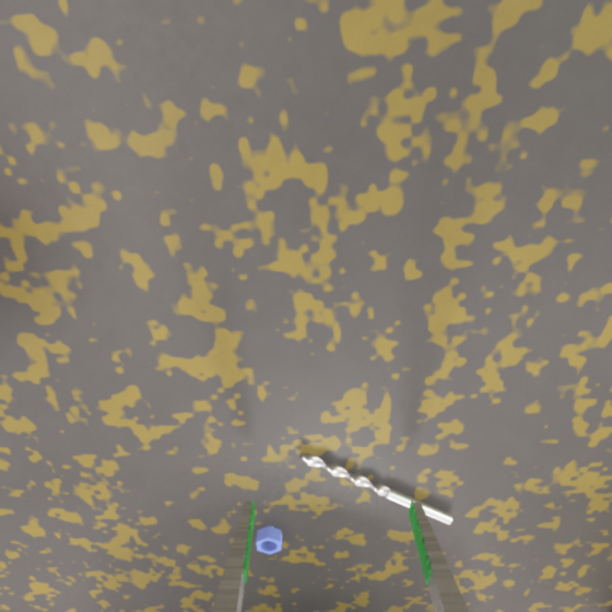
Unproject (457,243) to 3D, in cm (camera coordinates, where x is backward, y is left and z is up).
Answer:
(-10.4, -3.9, 1.6)

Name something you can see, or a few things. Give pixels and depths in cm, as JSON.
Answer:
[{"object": "nut", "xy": [269, 540], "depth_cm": 15.7}]

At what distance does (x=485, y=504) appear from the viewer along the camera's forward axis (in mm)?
153

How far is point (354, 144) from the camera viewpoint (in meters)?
0.094

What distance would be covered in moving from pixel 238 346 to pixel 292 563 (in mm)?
113

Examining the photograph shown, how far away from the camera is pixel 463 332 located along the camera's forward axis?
11.7 centimetres

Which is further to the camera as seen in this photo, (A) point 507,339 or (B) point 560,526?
(B) point 560,526

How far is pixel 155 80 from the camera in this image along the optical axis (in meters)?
0.088

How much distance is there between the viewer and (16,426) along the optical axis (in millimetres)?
137

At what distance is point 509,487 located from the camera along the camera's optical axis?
0.148m

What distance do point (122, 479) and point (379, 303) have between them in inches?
4.56

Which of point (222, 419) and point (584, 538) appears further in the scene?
point (584, 538)

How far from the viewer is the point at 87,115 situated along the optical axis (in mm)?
91

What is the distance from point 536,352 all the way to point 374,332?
0.049 meters

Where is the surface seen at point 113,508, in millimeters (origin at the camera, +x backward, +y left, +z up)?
(-157, 76, -79)

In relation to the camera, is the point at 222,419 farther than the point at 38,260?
Yes

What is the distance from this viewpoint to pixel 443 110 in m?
0.090

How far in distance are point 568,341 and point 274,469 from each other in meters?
0.105
